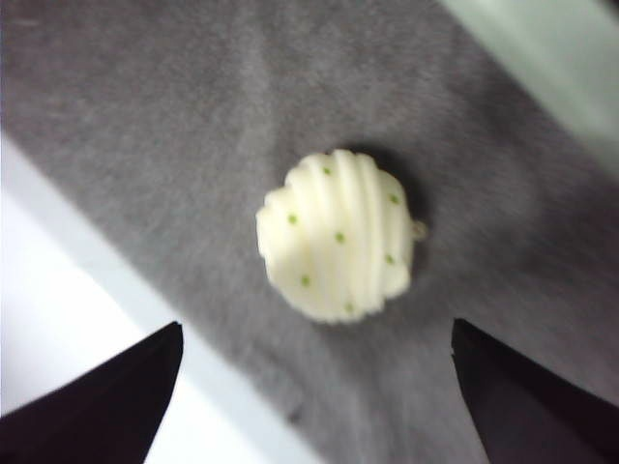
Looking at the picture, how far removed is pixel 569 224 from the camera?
0.491ft

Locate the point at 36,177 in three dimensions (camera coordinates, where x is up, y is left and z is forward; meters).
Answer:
(0.022, 0.117, 0.183)

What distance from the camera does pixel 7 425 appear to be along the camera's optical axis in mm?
73

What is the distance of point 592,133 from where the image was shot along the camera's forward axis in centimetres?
10.0

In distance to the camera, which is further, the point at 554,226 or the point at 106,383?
the point at 554,226

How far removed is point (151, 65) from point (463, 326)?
0.472 feet

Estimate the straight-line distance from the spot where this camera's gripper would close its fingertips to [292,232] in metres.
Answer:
0.035

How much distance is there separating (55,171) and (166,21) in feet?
0.251

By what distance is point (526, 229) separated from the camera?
0.152m

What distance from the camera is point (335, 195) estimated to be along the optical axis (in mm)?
136

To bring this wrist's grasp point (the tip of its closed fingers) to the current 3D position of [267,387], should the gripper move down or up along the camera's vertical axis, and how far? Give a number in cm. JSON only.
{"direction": "down", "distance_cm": 3.5}

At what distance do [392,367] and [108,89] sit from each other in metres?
0.155

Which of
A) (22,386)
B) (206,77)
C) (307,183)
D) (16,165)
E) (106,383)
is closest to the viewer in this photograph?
(106,383)

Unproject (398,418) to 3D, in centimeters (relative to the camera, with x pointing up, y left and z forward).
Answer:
(-7.4, -3.2, 17.2)

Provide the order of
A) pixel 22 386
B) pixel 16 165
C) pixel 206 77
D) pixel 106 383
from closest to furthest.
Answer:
pixel 106 383 → pixel 206 77 → pixel 16 165 → pixel 22 386

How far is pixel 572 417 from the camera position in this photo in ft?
0.243

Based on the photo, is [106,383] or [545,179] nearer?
[106,383]

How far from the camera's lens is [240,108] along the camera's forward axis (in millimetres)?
163

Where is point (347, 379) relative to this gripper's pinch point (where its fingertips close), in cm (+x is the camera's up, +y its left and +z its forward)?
(-2.9, -1.1, 5.0)

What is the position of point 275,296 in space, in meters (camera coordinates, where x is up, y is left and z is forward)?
(-0.026, 0.017, 0.173)

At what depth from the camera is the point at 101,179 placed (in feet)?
0.583

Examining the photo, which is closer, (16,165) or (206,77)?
(206,77)

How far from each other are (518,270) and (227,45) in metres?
0.132

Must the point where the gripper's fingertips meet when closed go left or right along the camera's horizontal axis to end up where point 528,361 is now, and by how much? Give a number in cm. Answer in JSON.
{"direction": "right", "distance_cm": 4.5}

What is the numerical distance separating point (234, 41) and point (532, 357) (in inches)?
6.21

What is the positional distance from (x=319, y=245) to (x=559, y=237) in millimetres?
84

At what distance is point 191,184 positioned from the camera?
0.562 feet
